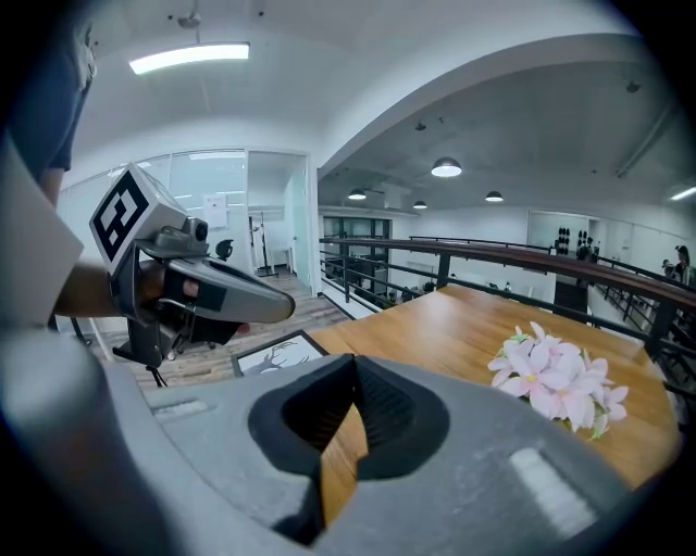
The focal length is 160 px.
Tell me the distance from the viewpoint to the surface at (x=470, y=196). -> About 4.48 metres.
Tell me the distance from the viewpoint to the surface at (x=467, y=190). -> About 4.50 metres.
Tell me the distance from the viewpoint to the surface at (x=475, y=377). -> About 0.26 metres.
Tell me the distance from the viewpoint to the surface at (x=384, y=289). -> About 6.59 metres.
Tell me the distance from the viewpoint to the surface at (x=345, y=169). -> About 5.13 metres.
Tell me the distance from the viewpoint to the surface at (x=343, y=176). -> About 5.25 metres.
